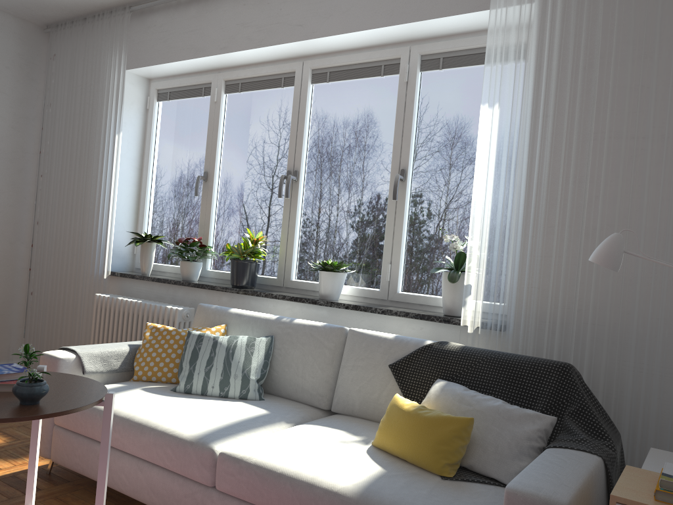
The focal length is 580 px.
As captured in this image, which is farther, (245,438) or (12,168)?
(12,168)

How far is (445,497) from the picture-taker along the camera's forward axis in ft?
5.98

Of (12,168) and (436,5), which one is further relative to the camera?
(12,168)

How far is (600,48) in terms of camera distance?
8.18 feet

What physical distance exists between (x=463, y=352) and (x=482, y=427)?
44 centimetres

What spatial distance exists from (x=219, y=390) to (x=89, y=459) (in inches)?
24.6

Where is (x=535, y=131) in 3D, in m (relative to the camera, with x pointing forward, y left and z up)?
(2.60, -0.89, 0.58)

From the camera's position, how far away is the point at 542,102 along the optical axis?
8.54ft

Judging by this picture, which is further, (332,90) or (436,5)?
(332,90)

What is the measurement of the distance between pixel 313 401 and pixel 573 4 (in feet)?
7.03

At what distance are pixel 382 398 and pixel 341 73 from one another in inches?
80.3

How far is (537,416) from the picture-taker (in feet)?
6.82

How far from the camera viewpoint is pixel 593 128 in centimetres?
249

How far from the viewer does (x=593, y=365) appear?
7.98 ft

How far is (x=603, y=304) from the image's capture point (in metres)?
2.42

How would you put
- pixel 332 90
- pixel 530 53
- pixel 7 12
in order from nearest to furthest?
pixel 530 53 < pixel 332 90 < pixel 7 12

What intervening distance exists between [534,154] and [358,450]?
149 cm

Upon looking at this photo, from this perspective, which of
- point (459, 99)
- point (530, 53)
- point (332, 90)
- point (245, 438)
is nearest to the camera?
point (245, 438)

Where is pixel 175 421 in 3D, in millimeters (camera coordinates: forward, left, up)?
(2390, 662, -650)

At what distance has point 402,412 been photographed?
7.10ft

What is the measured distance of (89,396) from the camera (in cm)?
181

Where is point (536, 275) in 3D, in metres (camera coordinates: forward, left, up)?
(2.58, -0.89, -0.06)

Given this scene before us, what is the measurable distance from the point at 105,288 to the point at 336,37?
2422mm
